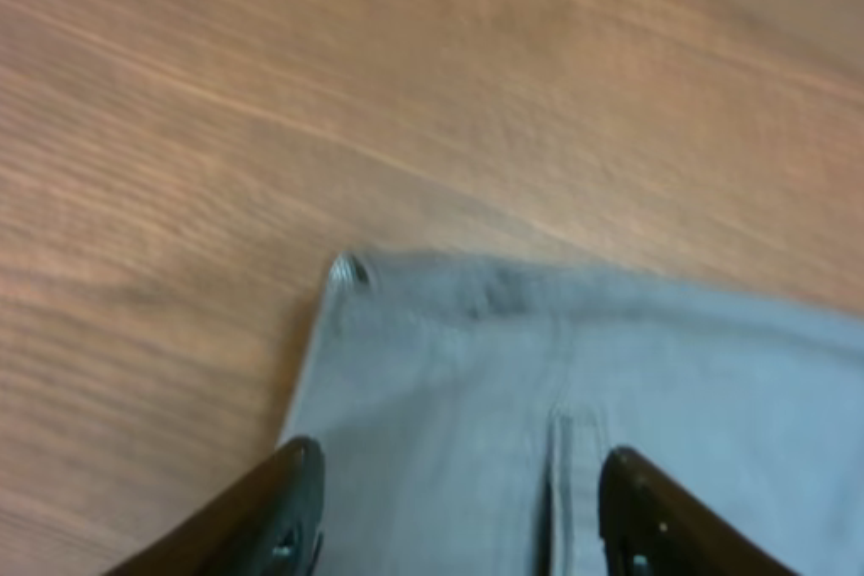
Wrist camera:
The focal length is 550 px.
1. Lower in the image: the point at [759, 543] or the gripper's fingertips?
the point at [759, 543]
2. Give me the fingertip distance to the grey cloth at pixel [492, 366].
about 13.3 cm
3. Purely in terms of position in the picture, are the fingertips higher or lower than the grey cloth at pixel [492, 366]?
lower
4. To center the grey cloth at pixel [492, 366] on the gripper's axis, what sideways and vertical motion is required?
1.1 cm right and 6.3 cm down
